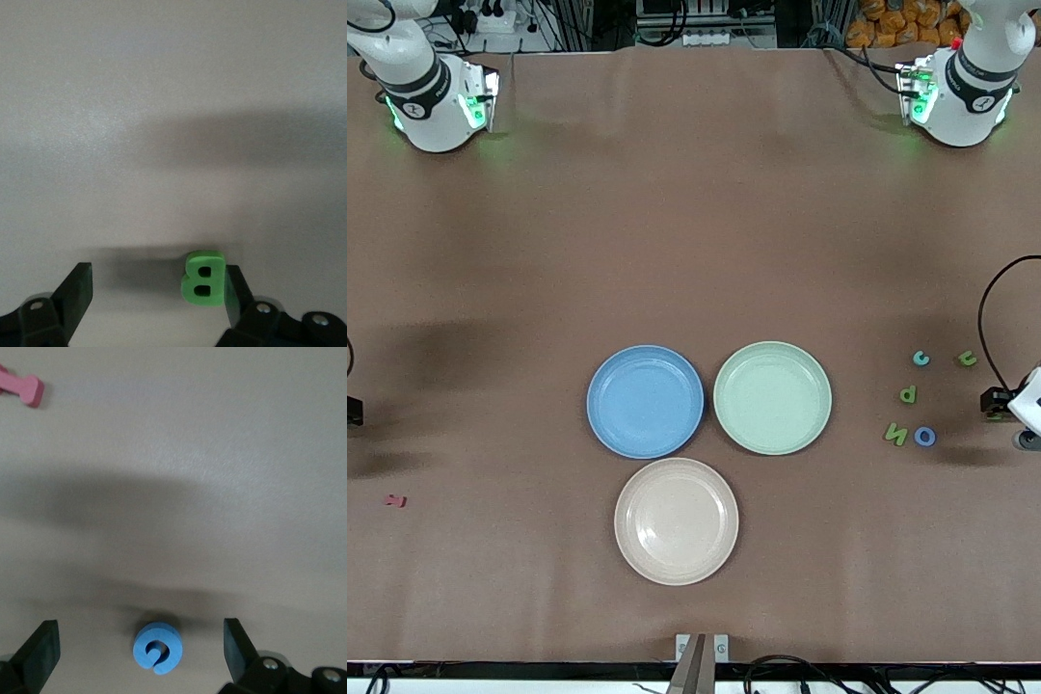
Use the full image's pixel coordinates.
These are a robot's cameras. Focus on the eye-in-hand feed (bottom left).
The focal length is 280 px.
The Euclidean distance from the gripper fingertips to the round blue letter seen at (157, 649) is 3.1cm.
